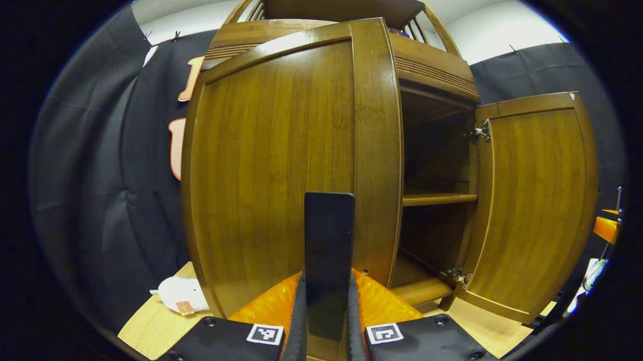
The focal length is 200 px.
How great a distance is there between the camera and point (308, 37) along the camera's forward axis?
15.6 cm

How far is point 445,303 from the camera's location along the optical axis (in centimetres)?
37.4

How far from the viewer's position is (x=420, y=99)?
327mm

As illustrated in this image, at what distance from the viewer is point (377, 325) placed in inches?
2.51

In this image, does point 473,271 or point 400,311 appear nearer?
point 400,311

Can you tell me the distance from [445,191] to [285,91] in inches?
18.38

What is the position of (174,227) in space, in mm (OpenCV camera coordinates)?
(-724, 260, 761)

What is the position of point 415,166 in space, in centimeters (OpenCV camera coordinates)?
(30.6, -5.3, 60.4)

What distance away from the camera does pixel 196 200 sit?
22.8 centimetres

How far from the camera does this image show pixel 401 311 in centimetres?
7.3

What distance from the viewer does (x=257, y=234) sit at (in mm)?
181

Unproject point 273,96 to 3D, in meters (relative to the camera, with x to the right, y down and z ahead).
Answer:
(-0.046, -0.092, 0.173)

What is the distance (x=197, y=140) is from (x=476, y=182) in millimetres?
515

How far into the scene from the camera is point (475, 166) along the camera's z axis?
33.9cm

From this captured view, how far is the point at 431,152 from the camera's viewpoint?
511 mm

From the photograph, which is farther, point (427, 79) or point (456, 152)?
point (456, 152)

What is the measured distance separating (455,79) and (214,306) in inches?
26.93

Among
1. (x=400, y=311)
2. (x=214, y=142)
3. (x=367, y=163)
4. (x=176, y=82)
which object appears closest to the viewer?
(x=400, y=311)

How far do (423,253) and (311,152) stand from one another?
583 mm

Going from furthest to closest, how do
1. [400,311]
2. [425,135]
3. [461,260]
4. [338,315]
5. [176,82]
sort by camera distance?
[176,82] > [425,135] > [461,260] > [338,315] > [400,311]

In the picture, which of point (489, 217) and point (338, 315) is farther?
point (489, 217)

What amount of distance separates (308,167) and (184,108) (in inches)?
35.36

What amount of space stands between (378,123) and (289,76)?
103 millimetres
